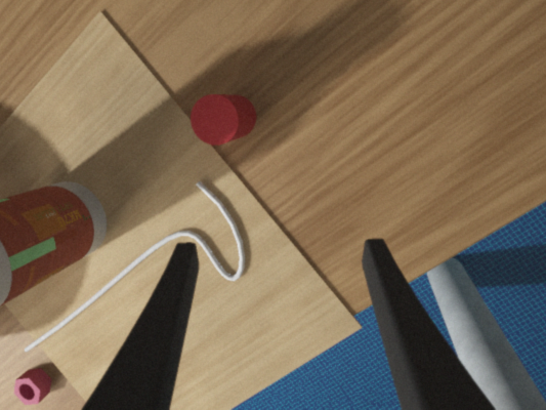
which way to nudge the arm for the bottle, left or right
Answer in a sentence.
Horizontally, the bottle is offset from the gripper to the left.
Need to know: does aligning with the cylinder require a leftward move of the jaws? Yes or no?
Yes.
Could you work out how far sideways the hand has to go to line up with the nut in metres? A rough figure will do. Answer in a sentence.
The TCP must translate sideways to align with the nut, by 0.22 m to the left.
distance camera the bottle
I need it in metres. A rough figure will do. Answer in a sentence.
The distance between the camera and the bottle comes out to 0.23 m.
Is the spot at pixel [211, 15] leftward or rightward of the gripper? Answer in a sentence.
To bring the tool in line with the spot at pixel [211, 15], nudge it left.
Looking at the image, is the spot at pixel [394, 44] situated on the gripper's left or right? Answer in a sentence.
The spot at pixel [394, 44] is positioned to the gripper's right.
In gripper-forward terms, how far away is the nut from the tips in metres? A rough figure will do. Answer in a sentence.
In the gripper's forward direction, the gap from the tips to the nut measures 0.08 m.
